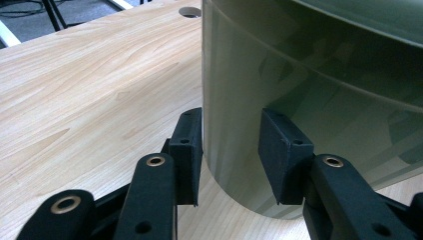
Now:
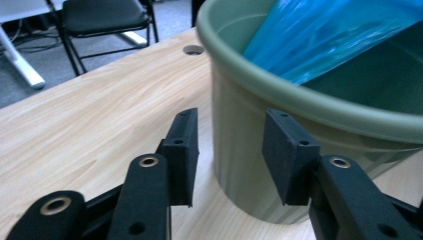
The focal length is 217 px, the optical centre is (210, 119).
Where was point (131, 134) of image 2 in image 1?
[113, 100]
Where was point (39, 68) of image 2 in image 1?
[21, 35]
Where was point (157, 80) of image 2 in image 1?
[147, 42]
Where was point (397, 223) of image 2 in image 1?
on the gripper
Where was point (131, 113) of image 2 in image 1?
[115, 77]
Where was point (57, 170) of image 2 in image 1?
[19, 138]
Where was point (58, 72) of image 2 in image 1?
hidden
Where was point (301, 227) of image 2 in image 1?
hidden
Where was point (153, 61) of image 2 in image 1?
[143, 21]
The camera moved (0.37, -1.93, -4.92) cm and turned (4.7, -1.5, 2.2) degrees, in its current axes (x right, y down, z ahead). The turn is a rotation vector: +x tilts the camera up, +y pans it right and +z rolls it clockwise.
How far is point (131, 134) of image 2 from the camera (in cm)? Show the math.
Same point in image 1: (113, 100)
Lens distortion: small
Corrected for the turn = (113, 100) rotated by (-4.7, 1.5, -2.2) degrees = (120, 122)
Disparity in y = 122 - 134 = -12 px
Pixels from centre = 122 - 119 = 3 px
Depth = (focal length * move down - pixels from centre * move ahead) / disparity = (217 * (-1.93) - 3 * (-4.92)) / (-12) = (-418.81 - (-14.76)) / (-12) = -404.05 / (-12) = 33.7 cm
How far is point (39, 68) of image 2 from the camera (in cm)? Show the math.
Same point in image 1: (21, 35)
Lens distortion: small
Corrected for the turn = (21, 35) rotated by (-4.7, 1.5, -2.2) degrees = (33, 63)
Disparity in x = 33 - 39 = -6 px, too small to triangulate
Depth by eye ≈ 142.2 cm
